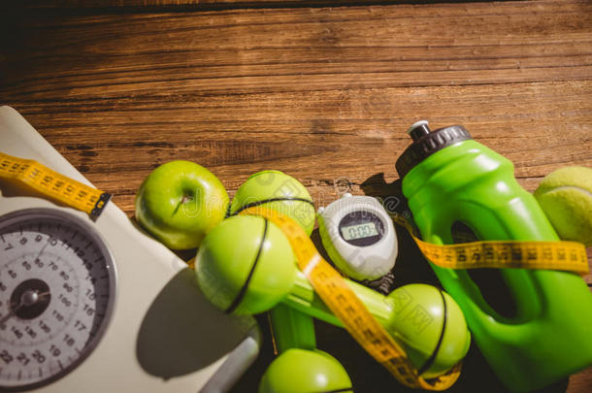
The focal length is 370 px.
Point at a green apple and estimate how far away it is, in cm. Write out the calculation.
Location: (180, 204)
Opposite edges: (136, 218), (225, 189)
Span in the image = sqrt((225 - 136)^2 + (218 - 189)^2) = 94 px
True span: about 7.7 cm
Depth = focal length * true span / span in the image = 370 * 7.7 / 94 = 30.3 cm
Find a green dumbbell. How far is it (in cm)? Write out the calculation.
Location: (276, 279)
Opposite edges: (200, 250), (468, 343)
Span in the image = sqrt((468 - 200)^2 + (343 - 250)^2) = 284 px
True span: about 20.1 cm
Depth = focal length * true span / span in the image = 370 * 20.1 / 284 = 26.2 cm
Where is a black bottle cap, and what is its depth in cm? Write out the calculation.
Location: (428, 144)
Opposite edges: (395, 163), (461, 125)
Span in the image = sqrt((461 - 395)^2 + (163 - 125)^2) = 76 px
True span: about 6.5 cm
Depth = focal length * true span / span in the image = 370 * 6.5 / 76 = 31.6 cm
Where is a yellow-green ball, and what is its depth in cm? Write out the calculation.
Location: (569, 203)
Opposite edges: (561, 169), (577, 241)
Span in the image = sqrt((577 - 561)^2 + (241 - 169)^2) = 74 px
True span: about 5.8 cm
Depth = focal length * true span / span in the image = 370 * 5.8 / 74 = 29.0 cm
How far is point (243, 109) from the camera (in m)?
0.40
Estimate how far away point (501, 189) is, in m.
0.29
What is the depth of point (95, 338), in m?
0.26
